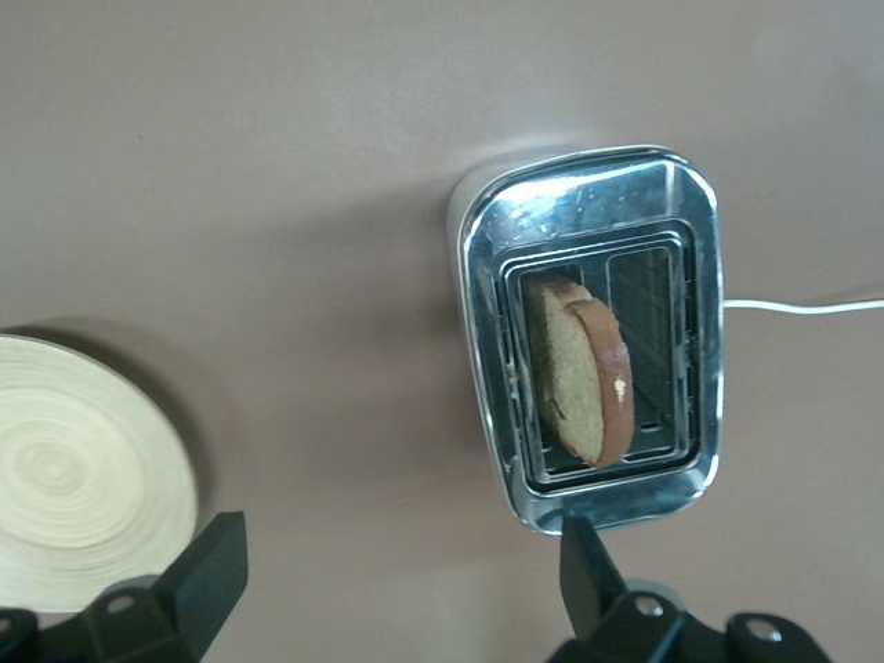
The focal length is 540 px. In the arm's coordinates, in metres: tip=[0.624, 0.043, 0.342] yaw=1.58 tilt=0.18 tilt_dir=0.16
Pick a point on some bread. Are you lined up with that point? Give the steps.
Bread: at (582, 373)
Going straight down, the gripper lands at: (419, 290)
Gap right in the picture ~ 0.091 m
Gap up in the picture ~ -0.003 m
Picture right, in the arm's axes = (cos(yaw), sin(yaw)) = (cos(1.58), sin(1.58)) = (-0.009, 1.000)
Picture up, in the arm's axes = (-sin(yaw), cos(yaw)) = (-1.000, -0.009)
Move = gap right * picture right + gap up * picture up = 0.091 * (-0.009, 1.000) + (-0.003) * (-1.000, -0.009) = (0.002, 0.091) m
Goal = tip + move = (0.624, 0.043) + (0.002, 0.091) = (0.626, 0.134) m
Distance to move = sqrt(0.002**2 + 0.091**2) = 0.091 m
Lined up (within 0.02 m)? 0.091 >= 0.02, so no
